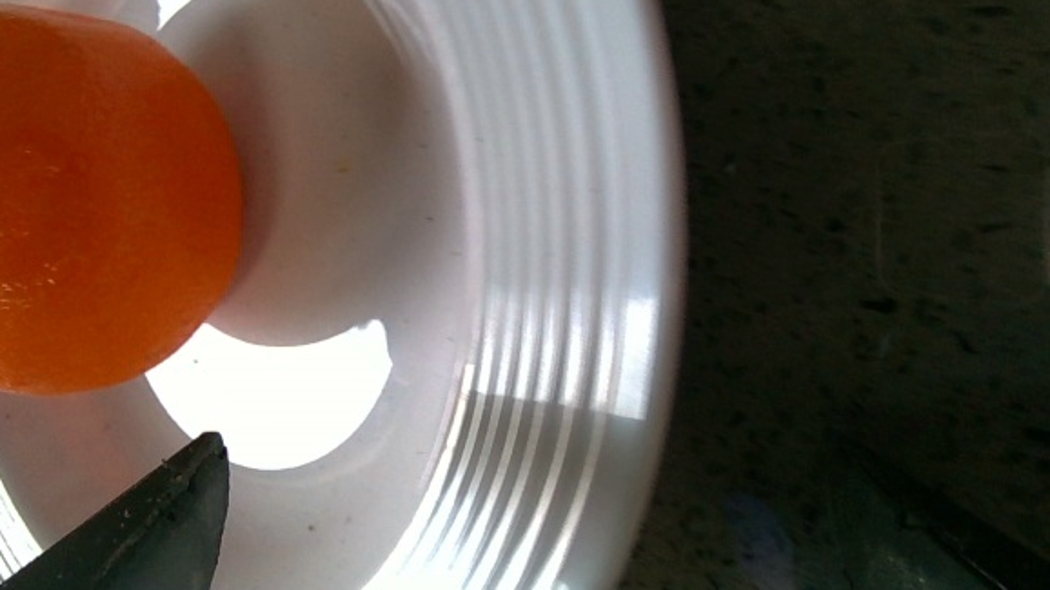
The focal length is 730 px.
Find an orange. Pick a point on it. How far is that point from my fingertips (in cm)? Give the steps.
Where the fingertips would meet: pixel (526, 457), depth ≈ 10.0 cm
Orange: pixel (66, 187), depth ≈ 11.3 cm
Ahead = object depth − fingertip depth = 11.3 − 10.0 = 1.3 cm
Right of the fingertips ≈ -7.1 cm
Down from the fingertips ≈ -3.9 cm
Straight-line distance = √(ahead² + right² + down²) = √(1.3² + (-7.1)² + (-3.9)²) = 8.2 cm
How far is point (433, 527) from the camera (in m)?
0.106
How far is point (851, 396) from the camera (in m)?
0.100
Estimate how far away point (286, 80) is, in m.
0.147
